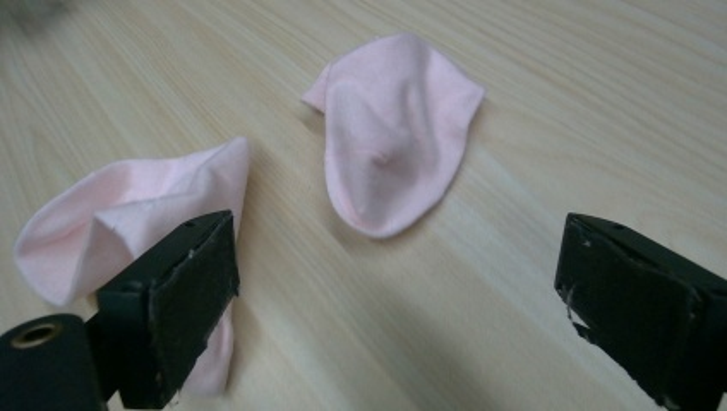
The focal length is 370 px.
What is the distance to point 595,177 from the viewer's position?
0.556 feet

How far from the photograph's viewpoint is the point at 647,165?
16.9 cm

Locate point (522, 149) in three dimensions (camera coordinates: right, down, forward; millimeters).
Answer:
(77, -27, 179)

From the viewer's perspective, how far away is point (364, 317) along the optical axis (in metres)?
0.155

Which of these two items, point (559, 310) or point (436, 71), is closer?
point (559, 310)

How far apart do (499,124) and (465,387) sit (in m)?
0.123

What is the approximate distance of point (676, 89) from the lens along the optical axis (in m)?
0.184

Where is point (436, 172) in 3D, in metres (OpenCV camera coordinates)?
(0.035, -0.016, 0.176)

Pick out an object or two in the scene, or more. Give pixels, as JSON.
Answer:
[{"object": "crumpled pale-pink cloth sock", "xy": [120, 220]}]

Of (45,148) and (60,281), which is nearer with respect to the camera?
(60,281)

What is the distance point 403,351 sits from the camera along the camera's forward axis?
148 millimetres

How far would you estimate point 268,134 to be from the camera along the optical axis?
0.652 feet

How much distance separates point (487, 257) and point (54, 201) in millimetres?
195

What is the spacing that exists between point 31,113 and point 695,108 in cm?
36.5

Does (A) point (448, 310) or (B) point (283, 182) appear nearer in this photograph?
(A) point (448, 310)

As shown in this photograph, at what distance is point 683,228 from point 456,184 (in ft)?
0.312

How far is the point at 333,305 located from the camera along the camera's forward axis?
15.8 cm

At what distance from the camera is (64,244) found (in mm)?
170
